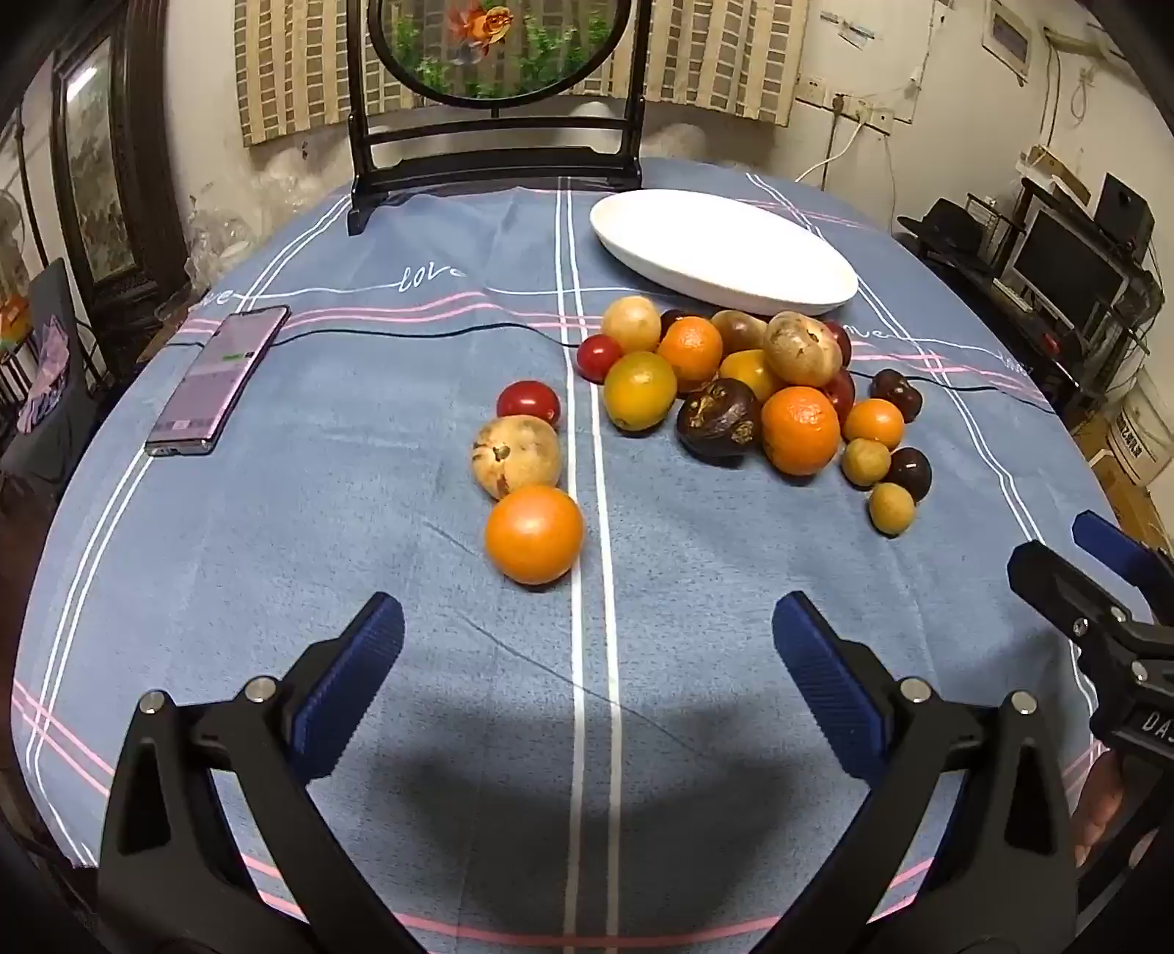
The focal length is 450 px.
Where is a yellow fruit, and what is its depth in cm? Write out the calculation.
Location: (642, 382)
Endpoints: (628, 354), (652, 427)
Span in the image = sqrt((652 - 628)^2 + (427 - 354)^2) = 77 px
Actual span ≈ 3.9 cm
Distance from the camera = focal length * actual span / span in the image = 450 * 3.9 / 77 = 22.8 cm
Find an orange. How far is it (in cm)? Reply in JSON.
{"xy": [800, 425], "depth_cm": 20.2}
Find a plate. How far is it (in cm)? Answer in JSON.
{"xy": [719, 249], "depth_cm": 40.0}
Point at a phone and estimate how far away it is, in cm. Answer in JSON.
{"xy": [238, 339], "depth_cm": 27.2}
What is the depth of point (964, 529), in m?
0.202
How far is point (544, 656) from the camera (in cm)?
16.0
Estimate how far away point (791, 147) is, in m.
0.929
